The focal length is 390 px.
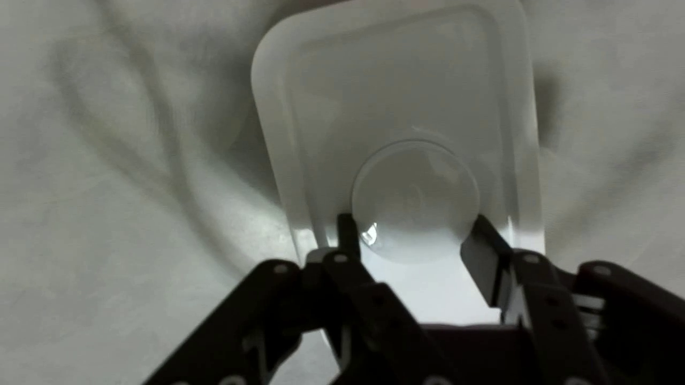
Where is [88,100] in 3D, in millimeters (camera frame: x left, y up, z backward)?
(112, 42, -173)

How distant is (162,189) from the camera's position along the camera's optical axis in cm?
18.7

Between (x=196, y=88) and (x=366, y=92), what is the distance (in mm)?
77

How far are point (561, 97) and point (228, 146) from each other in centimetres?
16.3

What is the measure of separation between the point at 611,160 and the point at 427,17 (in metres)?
0.130

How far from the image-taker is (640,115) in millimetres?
198

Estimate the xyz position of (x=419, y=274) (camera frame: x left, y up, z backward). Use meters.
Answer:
(-0.035, -0.037, -0.182)

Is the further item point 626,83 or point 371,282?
point 626,83

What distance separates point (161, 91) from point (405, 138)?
0.359ft

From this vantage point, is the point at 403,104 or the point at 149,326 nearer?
the point at 403,104

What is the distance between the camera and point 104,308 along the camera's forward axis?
0.202 meters

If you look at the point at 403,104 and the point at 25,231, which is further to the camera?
the point at 25,231

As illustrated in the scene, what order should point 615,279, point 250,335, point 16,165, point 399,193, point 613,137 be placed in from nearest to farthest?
point 250,335
point 615,279
point 399,193
point 16,165
point 613,137

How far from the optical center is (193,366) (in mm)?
81

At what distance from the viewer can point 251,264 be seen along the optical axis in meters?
0.203

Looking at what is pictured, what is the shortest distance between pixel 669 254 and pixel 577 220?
0.064 metres

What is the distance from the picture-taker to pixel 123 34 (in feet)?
0.546

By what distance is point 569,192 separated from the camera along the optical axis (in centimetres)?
20.8

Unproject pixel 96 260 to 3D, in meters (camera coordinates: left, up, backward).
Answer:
(0.122, -0.032, -0.194)

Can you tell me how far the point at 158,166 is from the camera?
18.4 centimetres

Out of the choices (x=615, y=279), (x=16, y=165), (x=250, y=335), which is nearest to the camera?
(x=250, y=335)

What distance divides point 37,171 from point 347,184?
142 millimetres

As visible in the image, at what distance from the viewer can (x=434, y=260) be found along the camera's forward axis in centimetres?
16.3
